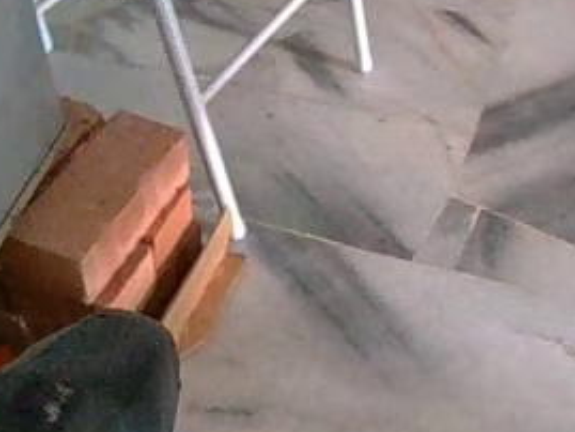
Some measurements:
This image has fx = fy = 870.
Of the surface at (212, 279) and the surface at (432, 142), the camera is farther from the surface at (432, 142).
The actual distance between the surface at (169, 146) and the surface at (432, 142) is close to 46.2cm.
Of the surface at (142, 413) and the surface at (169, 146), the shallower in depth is the surface at (142, 413).
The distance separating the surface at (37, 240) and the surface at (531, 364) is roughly 55.7cm.
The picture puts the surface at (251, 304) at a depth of 104.2cm.
